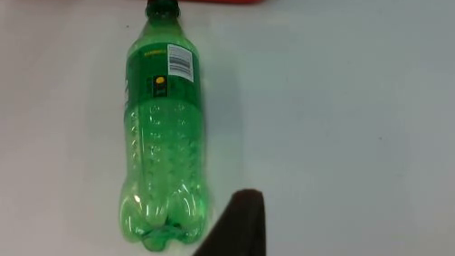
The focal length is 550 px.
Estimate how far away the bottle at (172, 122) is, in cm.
41.1
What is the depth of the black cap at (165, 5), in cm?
51.3
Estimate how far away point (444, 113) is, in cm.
48.0
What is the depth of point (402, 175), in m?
0.442
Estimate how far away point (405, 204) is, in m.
0.425
